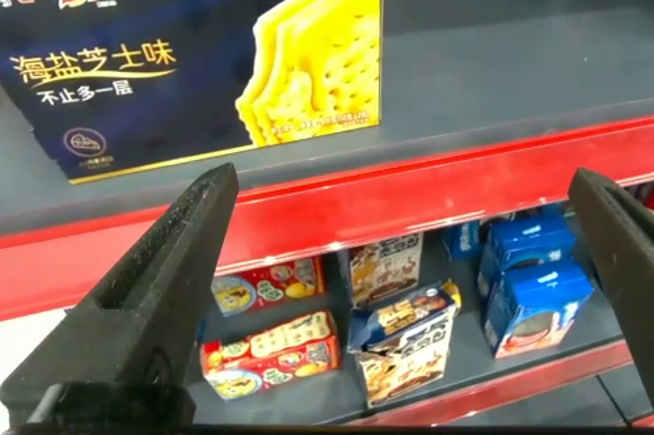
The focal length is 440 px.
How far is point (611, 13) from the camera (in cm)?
32.6
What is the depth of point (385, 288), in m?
0.59
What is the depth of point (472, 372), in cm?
55.2
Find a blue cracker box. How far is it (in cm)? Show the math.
Pixel: (540, 296)
Endpoints: (485, 317), (588, 297)
Span in the image = sqrt((588 - 485)**2 + (317 - 297)**2) = 105 px
Physical span ~ 12.3 cm
Depth = focal length * physical span / span in the image = 440 * 12.3 / 105 = 51.5 cm
